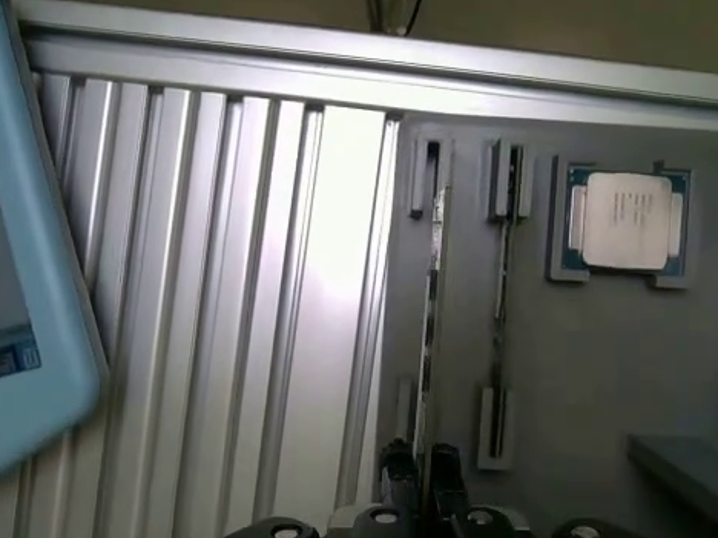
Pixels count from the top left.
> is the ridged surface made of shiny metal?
yes, it looks like shiny silver metal.
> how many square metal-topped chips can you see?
there is one.
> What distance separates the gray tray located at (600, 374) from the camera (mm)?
About 274 mm.
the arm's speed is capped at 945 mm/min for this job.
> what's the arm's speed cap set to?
945 mm/min
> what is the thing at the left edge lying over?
the ridged metal surface
